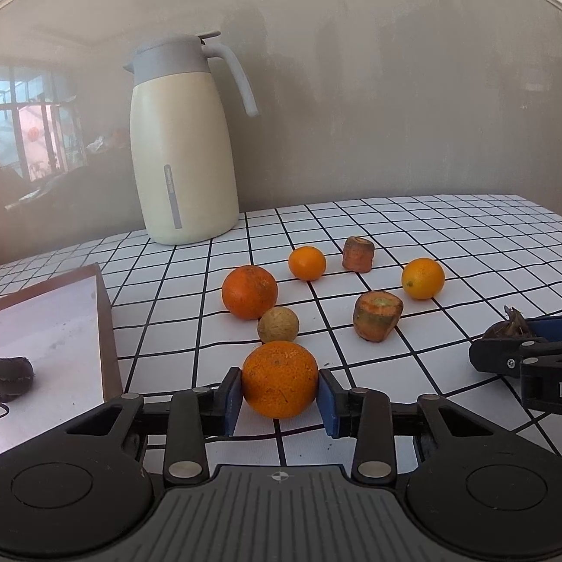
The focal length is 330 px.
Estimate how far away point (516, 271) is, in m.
0.272
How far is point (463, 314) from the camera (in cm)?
22.4
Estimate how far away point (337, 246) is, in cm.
35.0
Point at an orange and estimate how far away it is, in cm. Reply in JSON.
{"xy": [279, 373], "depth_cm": 13.8}
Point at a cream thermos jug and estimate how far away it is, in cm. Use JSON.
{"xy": [180, 141], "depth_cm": 33.2}
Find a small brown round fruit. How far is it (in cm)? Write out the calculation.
Location: (279, 323)
Edge pixels: (257, 325), (298, 323)
Size in the image = sqrt((298 - 257)^2 + (325 - 323)^2) = 41 px
True size ≈ 2.6 cm
Distance = focal length * true size / size in the image = 330 * 2.6 / 41 = 20.9 cm
